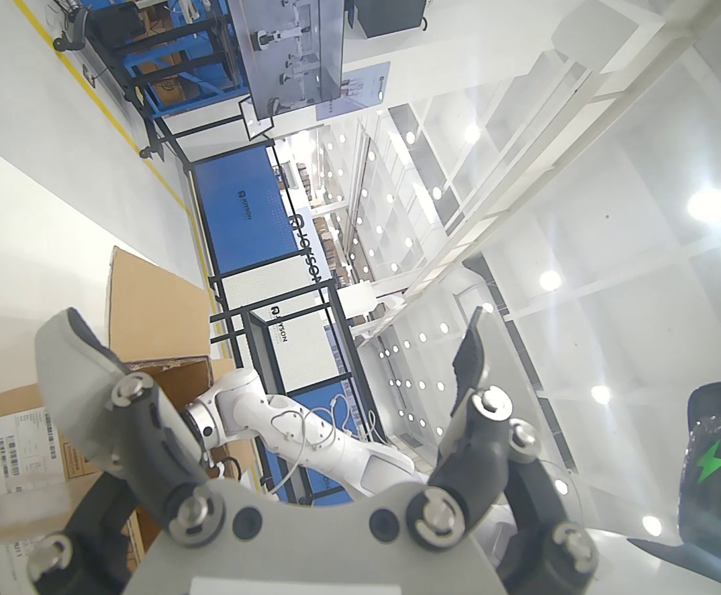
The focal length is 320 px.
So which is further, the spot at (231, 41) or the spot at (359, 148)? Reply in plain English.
Between the spot at (359, 148) and the spot at (231, 41), the one that lies farther from the camera is the spot at (359, 148).
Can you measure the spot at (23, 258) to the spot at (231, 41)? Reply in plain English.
Taking depth into account, the spot at (23, 258) and the spot at (231, 41) are 2.66m apart.
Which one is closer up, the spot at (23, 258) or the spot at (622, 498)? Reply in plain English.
In this photo, of the spot at (23, 258) and the spot at (622, 498), the one closer to the camera is the spot at (23, 258).
